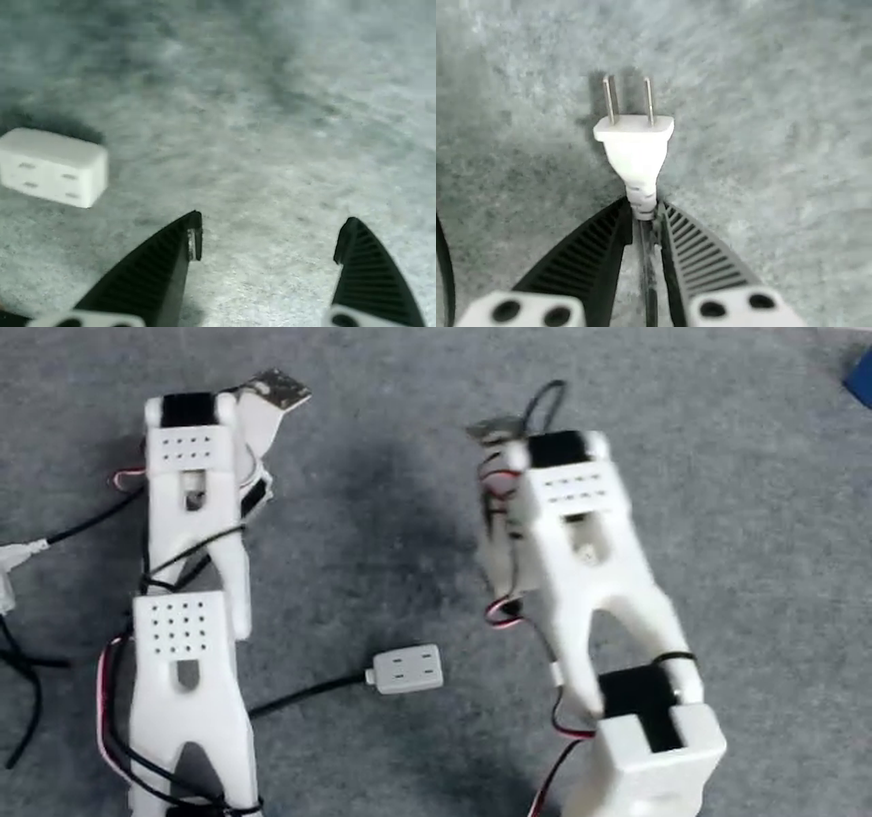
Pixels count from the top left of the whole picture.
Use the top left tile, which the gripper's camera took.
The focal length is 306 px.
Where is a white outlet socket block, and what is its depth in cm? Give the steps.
Pixel: (53, 167)
Endpoints: (44, 198), (61, 135)
Size in pixels = sqrt((61 - 44)^2 + (198 - 135)^2) = 65 px
Real size: about 3.3 cm
Depth = focal length * real size / size in pixels = 306 * 3.3 / 65 = 15.5 cm
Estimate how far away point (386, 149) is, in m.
0.158
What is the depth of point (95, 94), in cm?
14.7
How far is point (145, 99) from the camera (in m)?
0.147
